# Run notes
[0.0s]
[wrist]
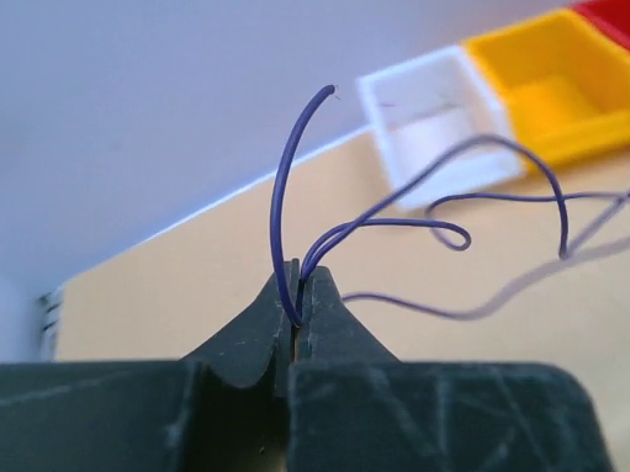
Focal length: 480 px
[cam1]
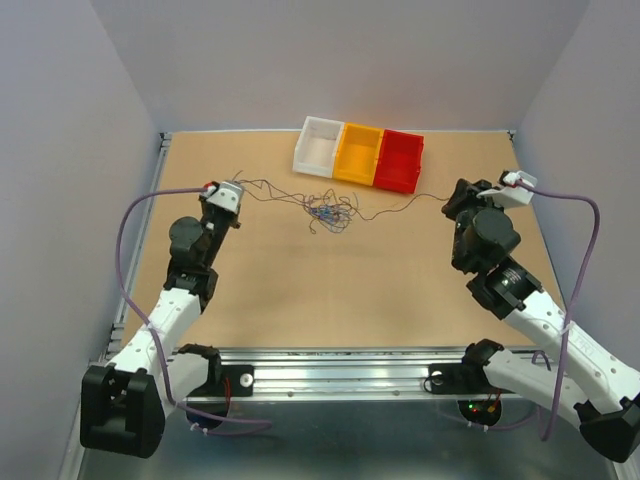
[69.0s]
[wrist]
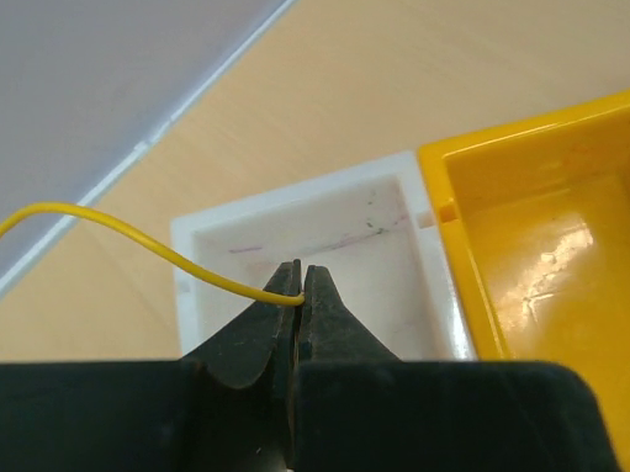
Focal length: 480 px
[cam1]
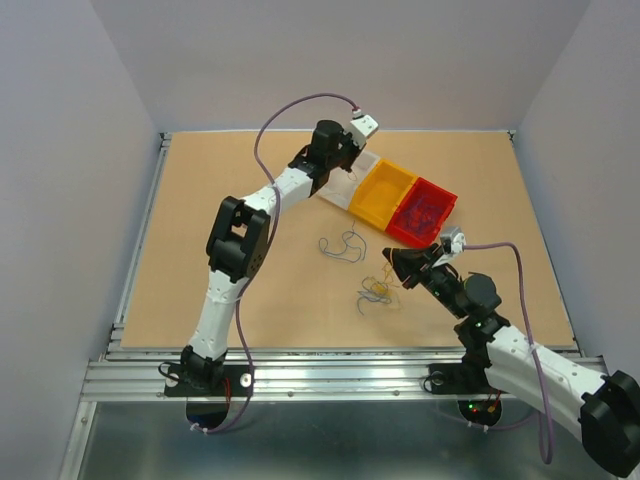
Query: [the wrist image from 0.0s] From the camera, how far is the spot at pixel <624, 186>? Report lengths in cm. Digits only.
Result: 42.6
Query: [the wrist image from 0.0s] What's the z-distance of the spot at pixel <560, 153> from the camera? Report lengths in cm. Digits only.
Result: 43.2
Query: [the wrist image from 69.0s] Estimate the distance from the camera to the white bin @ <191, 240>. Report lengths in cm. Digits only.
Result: 23.0
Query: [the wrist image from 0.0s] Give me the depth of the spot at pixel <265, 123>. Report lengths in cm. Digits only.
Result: 58.3
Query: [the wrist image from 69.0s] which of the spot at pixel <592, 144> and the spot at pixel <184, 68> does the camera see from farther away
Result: spot at pixel <184, 68>
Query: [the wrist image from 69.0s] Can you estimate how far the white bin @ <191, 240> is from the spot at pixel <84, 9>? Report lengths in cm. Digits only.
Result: 15.2
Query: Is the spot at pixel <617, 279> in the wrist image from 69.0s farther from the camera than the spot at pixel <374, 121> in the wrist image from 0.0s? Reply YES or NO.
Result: NO
